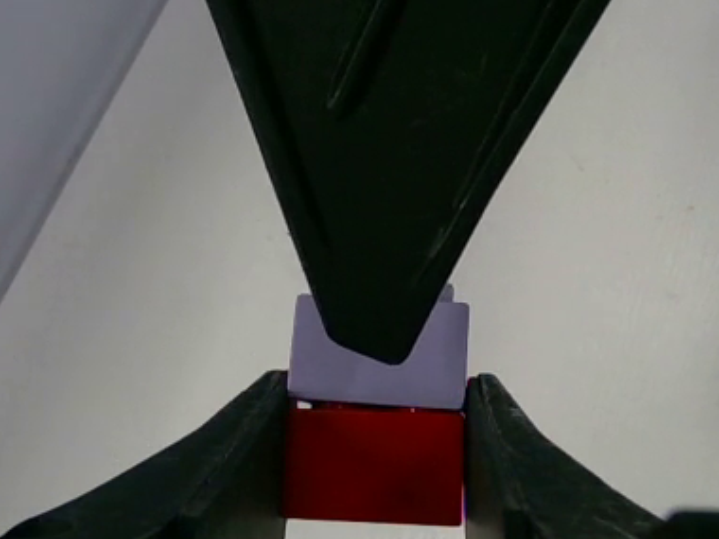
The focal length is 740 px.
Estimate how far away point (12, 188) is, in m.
0.601
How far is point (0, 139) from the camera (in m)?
0.582
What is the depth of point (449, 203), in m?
0.097
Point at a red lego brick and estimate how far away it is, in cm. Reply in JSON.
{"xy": [362, 464], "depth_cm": 12.5}
